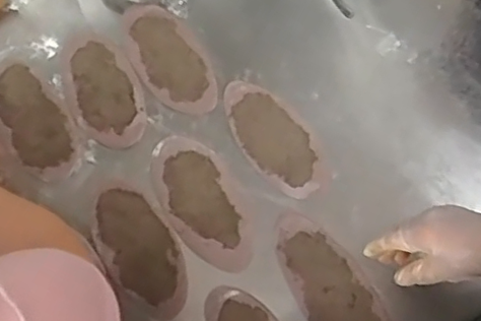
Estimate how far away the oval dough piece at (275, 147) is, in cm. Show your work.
Opposite edges: (228, 84), (318, 189)
Real span: about 18.4 cm
Span in the image = sqrt((318 - 228)^2 + (189 - 84)^2) = 138 px
Focal length: about 570 px
Distance = focal length * real span / span in the image = 570 * 18.4 / 138 = 76.0 cm
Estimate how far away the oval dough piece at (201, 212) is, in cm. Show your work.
Opposite edges: (167, 137), (240, 271)
Real span: about 19.3 cm
Span in the image = sqrt((240 - 167)^2 + (271 - 137)^2) = 153 px
Distance = focal length * real span / span in the image = 570 * 19.3 / 153 = 71.9 cm
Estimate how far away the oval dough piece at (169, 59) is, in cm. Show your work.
Opposite edges: (131, 7), (208, 113)
Real span: about 18.4 cm
Span in the image = sqrt((208 - 131)^2 + (113 - 7)^2) = 131 px
Distance = focal length * real span / span in the image = 570 * 18.4 / 131 = 80.1 cm
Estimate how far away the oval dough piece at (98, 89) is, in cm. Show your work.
Opposite edges: (75, 34), (130, 146)
Real span: about 17.0 cm
Span in the image = sqrt((130 - 75)^2 + (146 - 34)^2) = 125 px
Distance = focal length * real span / span in the image = 570 * 17.0 / 125 = 77.5 cm
